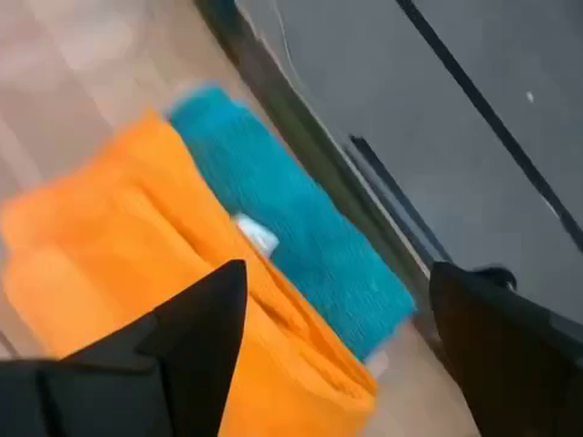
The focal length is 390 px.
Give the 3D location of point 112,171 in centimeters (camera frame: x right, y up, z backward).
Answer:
(-7.5, 2.0, -16.8)

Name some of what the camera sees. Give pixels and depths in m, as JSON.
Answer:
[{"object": "teal-blue towel", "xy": [282, 243], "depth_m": 0.184}]

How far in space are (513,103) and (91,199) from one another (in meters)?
1.415

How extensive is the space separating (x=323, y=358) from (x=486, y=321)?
0.105 m

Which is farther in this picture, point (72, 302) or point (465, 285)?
point (72, 302)

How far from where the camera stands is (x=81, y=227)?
160 millimetres

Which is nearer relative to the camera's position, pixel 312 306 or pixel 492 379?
pixel 492 379

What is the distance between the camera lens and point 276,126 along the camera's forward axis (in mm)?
281

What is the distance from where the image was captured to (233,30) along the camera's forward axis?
11.11 inches

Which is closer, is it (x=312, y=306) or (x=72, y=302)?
(x=72, y=302)

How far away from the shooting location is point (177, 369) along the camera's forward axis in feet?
0.205

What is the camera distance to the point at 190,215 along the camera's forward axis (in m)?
0.167

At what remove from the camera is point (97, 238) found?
0.158 meters

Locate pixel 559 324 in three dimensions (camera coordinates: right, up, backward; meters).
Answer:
(0.049, -0.019, -0.069)

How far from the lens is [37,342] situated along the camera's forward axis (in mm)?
213

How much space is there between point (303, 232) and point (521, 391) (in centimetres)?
12.8

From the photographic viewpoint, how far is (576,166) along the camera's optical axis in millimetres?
1289

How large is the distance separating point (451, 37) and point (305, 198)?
4.187 feet
